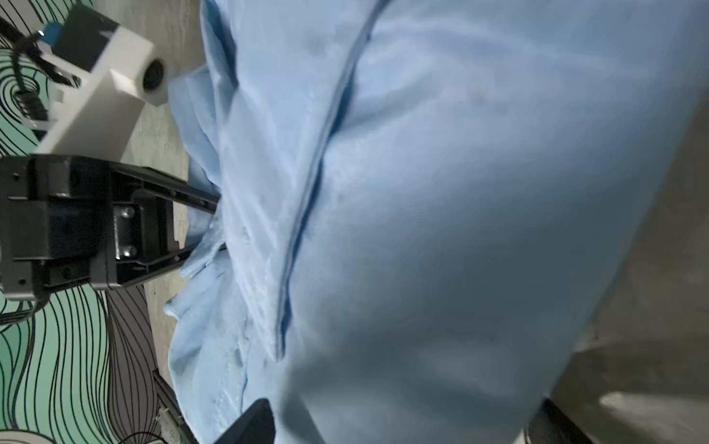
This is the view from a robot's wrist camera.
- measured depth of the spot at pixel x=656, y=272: 6.8 cm
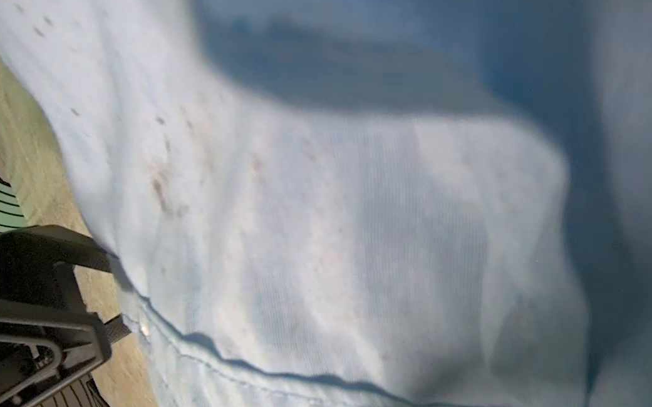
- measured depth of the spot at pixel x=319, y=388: 10.0 cm
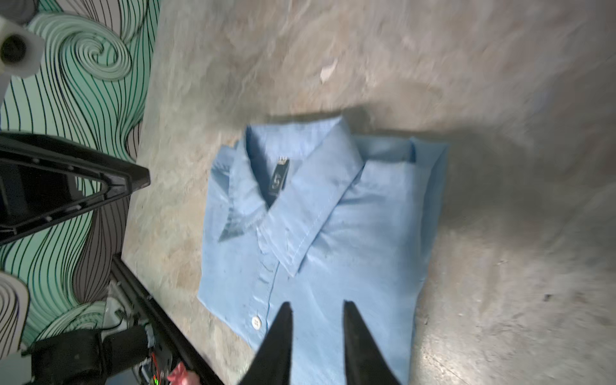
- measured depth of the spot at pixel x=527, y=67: 14.8 cm
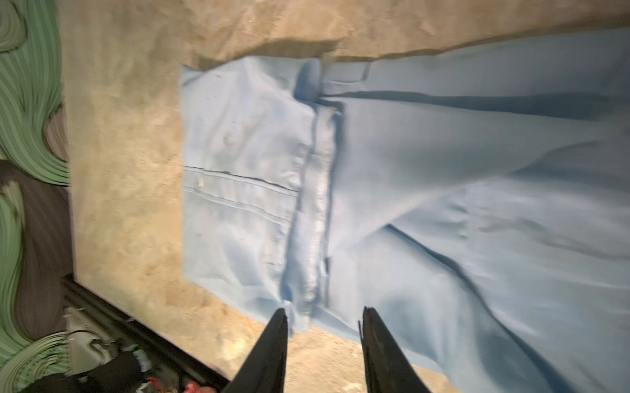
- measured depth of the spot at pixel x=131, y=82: 34.7 cm
